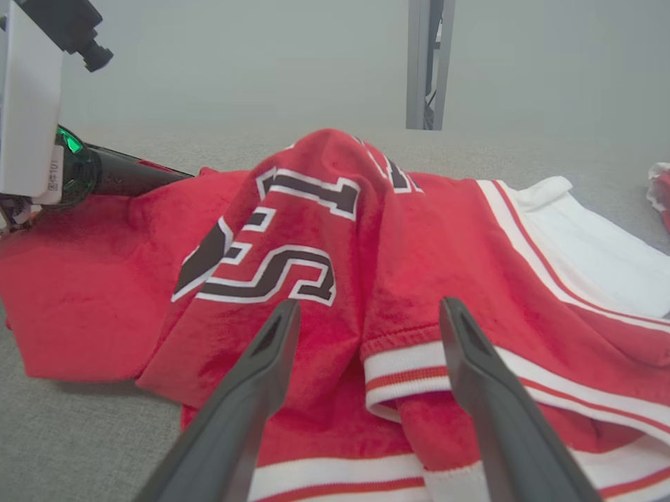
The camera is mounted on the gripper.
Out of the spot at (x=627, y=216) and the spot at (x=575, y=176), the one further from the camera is the spot at (x=575, y=176).
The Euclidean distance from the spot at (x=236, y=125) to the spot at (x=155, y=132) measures thirty-five centimetres.
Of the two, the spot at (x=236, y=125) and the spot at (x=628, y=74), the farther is the spot at (x=236, y=125).
